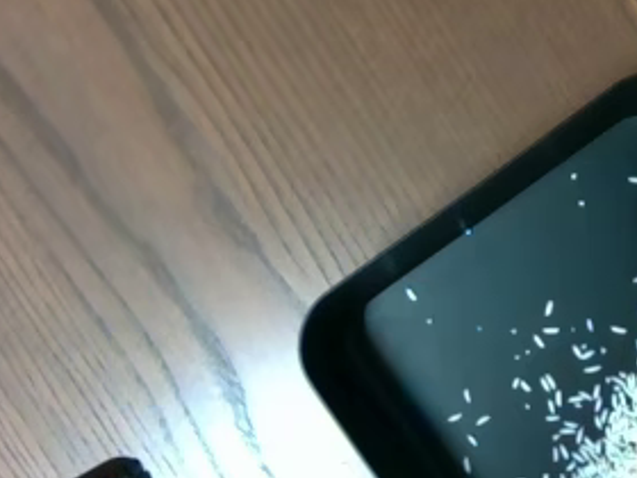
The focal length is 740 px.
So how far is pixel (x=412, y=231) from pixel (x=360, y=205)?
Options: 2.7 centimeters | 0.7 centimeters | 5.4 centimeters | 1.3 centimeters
2.7 centimeters

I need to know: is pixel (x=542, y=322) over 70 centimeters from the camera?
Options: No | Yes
No

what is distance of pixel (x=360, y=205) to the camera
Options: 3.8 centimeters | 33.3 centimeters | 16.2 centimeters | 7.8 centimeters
33.3 centimeters

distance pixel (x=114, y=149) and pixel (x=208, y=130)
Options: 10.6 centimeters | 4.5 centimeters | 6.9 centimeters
4.5 centimeters

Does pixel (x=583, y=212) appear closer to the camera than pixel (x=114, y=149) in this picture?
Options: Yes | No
Yes

